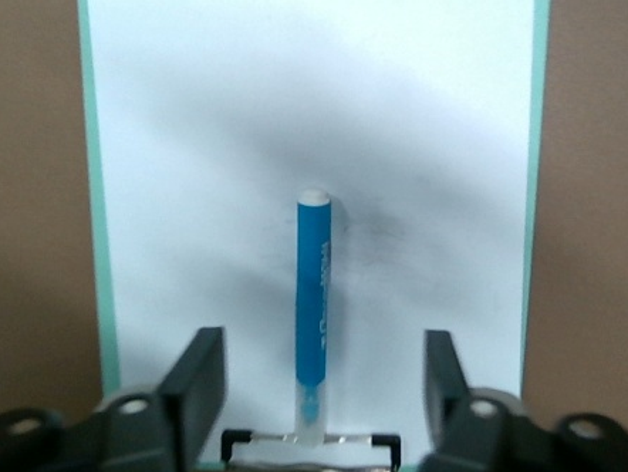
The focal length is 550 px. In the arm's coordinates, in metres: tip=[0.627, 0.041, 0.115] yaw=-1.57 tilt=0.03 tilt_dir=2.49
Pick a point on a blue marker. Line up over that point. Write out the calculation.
Blue marker: pixel (314, 209)
Going straight down, the gripper lands at: (345, 245)
Error right in the picture ≈ -0.013 m
Error up in the picture ≈ 0.022 m
Picture right, in the arm's axes = (cos(yaw), sin(yaw)) = (cos(-1.57), sin(-1.57)) = (0.001, -1.000)
Picture up, in the arm's axes = (-sin(yaw), cos(yaw)) = (1.000, 0.001)
Move = error right × picture right + error up × picture up = -0.013 × (0.001, -1.000) + 0.022 × (1.000, 0.001) = (0.022, 0.013) m
Goal = tip + move = (0.627, 0.041) + (0.022, 0.013) = (0.649, 0.054) m
Distance to move = √(0.022² + 0.013²) = 0.026 m
Lined up before the move (within 0.02 m)? 0.026 ≥ 0.02, so no
